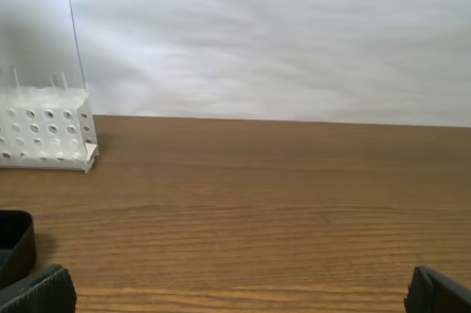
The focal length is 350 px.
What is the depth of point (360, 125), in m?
0.642
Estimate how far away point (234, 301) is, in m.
0.295
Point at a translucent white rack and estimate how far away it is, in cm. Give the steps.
Pixel: (2, 126)
Edges: (8, 87), (9, 167)
Apparent span = √((9 − 8)² + (167 − 87)²) = 80 px
Actual span ≈ 9.9 cm
Distance from the camera = focal length × actual span ÷ apparent span = 350 × 9.9 ÷ 80 = 43.3 cm
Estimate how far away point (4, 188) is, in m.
0.408
